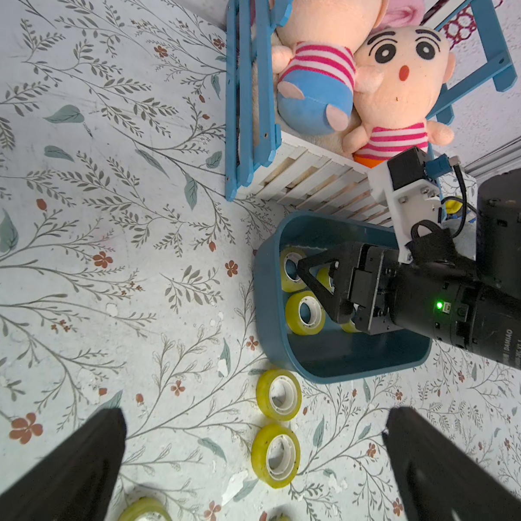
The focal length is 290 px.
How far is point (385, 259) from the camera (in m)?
0.245
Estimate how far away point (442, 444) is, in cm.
7.3
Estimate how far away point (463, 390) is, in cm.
51.8
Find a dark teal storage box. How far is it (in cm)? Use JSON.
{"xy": [331, 357], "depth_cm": 37.0}
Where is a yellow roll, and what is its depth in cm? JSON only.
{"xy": [276, 451], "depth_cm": 30.1}
